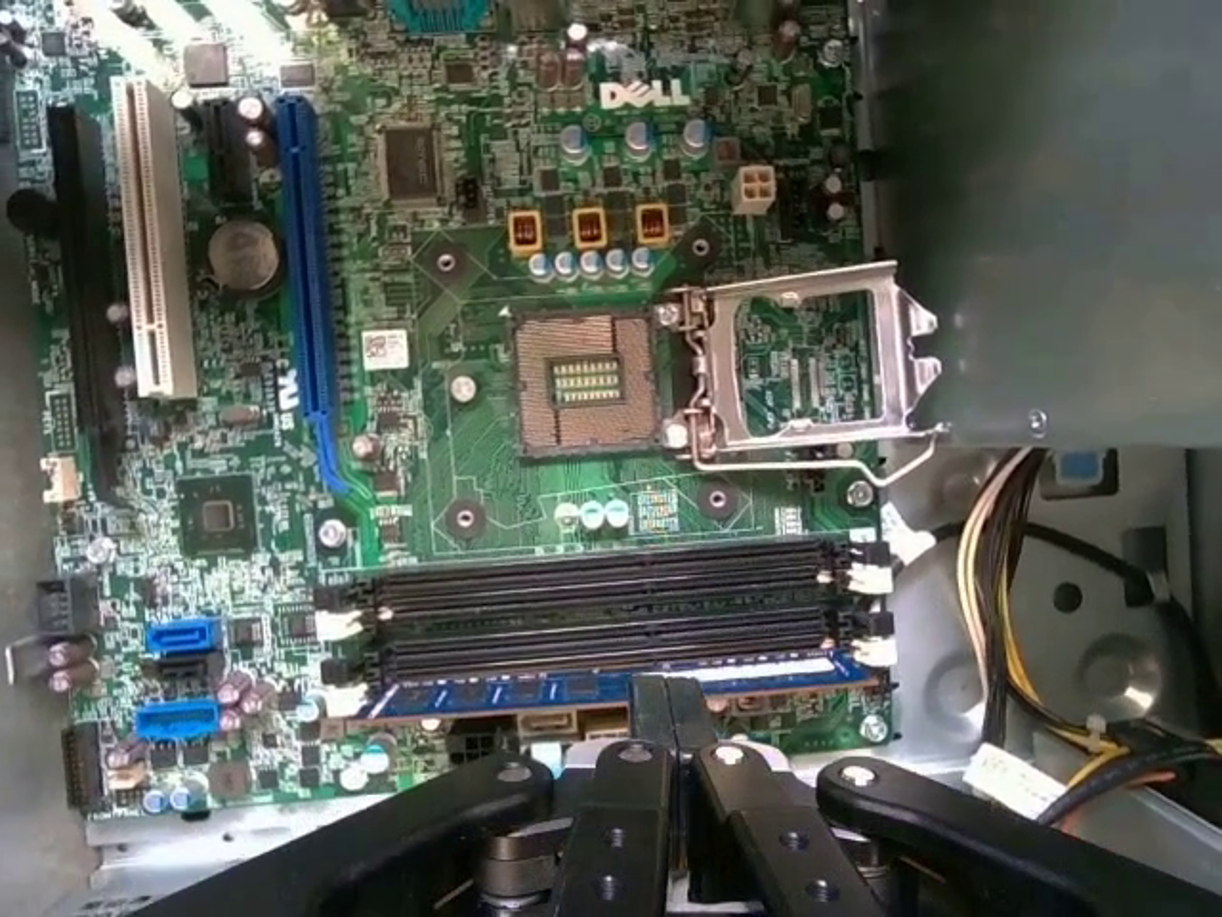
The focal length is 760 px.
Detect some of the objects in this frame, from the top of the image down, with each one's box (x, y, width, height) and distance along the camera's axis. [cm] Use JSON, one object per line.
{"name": "green computer motherboard", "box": [0, 0, 878, 818], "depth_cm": 21.8}
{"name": "blue RAM module", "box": [275, 96, 73, 397], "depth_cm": 20.9}
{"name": "black yellow cable bundle", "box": [957, 449, 265, 374], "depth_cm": 22.5}
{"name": "blue RAM module", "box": [145, 619, 76, 36], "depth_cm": 21.4}
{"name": "blue RAM module", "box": [361, 651, 513, 67], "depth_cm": 19.7}
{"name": "blue RAM module", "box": [134, 699, 86, 42], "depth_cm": 21.7}

